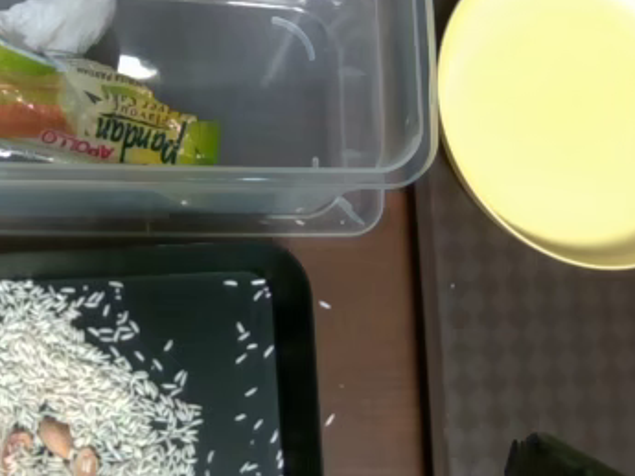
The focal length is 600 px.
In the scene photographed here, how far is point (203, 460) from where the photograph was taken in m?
0.281

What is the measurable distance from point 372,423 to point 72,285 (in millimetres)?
166

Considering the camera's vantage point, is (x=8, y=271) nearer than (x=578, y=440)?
Yes

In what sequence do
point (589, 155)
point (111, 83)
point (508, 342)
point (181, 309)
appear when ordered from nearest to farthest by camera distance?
point (111, 83) → point (181, 309) → point (508, 342) → point (589, 155)

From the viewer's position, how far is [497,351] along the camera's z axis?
330mm

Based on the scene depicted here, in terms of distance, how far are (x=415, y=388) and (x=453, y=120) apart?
14.8 centimetres

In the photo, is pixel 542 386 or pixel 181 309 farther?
pixel 542 386

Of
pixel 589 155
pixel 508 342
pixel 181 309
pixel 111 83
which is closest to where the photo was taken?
pixel 111 83

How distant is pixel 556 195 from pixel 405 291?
0.345 feet

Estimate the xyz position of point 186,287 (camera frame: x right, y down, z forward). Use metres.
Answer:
(-0.066, 0.025, 0.292)

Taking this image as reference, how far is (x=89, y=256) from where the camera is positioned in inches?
10.86

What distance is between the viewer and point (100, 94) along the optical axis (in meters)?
0.269

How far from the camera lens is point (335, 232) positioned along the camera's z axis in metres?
0.316

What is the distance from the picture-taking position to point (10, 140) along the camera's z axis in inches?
9.76

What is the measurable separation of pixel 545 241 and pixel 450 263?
57mm

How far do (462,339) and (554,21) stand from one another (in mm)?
196

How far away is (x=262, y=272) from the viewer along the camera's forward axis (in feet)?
0.991

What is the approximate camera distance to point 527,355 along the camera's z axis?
33.4cm

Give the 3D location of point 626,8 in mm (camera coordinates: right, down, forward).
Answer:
(180, -135, 378)

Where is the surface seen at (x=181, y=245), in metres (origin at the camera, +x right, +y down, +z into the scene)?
(-0.067, 0.004, 0.287)

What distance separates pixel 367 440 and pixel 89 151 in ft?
0.649

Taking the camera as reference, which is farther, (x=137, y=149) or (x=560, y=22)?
(x=560, y=22)

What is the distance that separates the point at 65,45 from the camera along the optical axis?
10.55 inches
